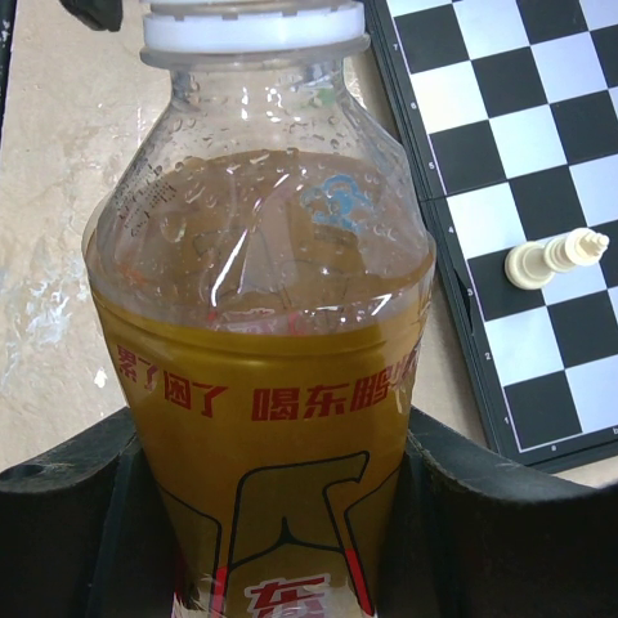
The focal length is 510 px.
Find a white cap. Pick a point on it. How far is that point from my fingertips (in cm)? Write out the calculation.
Where the fingertips would meet: at (273, 377), depth ≈ 14.9 cm
White cap: at (246, 31), depth ≈ 6.0 cm
Ahead = object depth − fingertip depth = 6.0 − 14.9 = -8.9 cm
Right of the fingertips ≈ -0.2 cm
Down from the fingertips ≈ -5.2 cm
Distance = √(ahead² + right² + down²) = √((-8.9)² + (-0.2)² + (-5.2)²) = 10.3 cm
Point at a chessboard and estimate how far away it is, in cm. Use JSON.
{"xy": [534, 108], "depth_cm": 27.9}
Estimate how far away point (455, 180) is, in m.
0.276
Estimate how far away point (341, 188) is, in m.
0.069
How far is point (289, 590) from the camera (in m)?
0.095
